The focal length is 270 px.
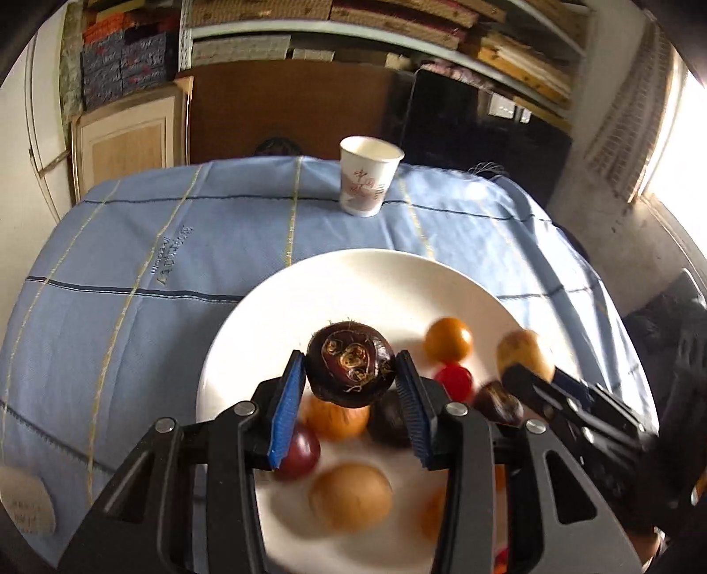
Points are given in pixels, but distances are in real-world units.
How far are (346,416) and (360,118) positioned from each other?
1104mm

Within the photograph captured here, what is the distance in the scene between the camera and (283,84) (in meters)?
0.790

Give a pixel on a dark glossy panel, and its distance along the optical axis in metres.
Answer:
(477,133), 0.934 metres

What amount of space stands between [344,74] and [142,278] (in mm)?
1020

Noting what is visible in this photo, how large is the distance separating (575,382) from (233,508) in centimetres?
20.2

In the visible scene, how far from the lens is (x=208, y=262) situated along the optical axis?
0.242m

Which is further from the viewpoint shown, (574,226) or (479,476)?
(574,226)

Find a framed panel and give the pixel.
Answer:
(128, 141)

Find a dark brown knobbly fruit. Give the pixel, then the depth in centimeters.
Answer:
(351,369), 10.9 centimeters

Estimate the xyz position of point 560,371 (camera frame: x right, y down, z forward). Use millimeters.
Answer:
(149, 56, 143)

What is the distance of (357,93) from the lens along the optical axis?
2.814 ft

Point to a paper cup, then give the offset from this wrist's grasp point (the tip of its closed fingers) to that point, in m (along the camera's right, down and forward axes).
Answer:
(369,181), offset (0.023, -0.158, 0.157)

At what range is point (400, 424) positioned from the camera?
148 millimetres

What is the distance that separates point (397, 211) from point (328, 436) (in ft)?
0.945

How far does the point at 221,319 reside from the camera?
0.674ft

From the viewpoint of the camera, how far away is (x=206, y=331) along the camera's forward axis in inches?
7.71

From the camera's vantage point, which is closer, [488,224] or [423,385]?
[423,385]

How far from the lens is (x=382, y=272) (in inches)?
9.31

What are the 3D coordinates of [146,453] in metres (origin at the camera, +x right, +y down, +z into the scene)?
(-0.056, 0.045, 0.049)

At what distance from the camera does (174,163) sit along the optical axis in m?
0.826

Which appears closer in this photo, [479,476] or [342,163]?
[479,476]
